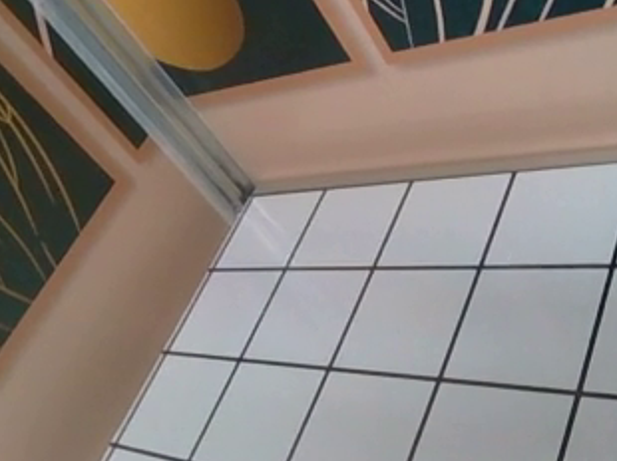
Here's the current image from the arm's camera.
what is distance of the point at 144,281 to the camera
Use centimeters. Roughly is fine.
~82 centimeters
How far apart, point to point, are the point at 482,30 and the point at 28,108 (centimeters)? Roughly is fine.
~41 centimeters
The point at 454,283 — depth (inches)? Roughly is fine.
~24 inches
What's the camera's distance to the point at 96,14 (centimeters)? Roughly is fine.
~76 centimeters
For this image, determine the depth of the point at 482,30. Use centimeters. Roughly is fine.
~61 centimeters
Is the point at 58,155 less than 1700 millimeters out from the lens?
yes
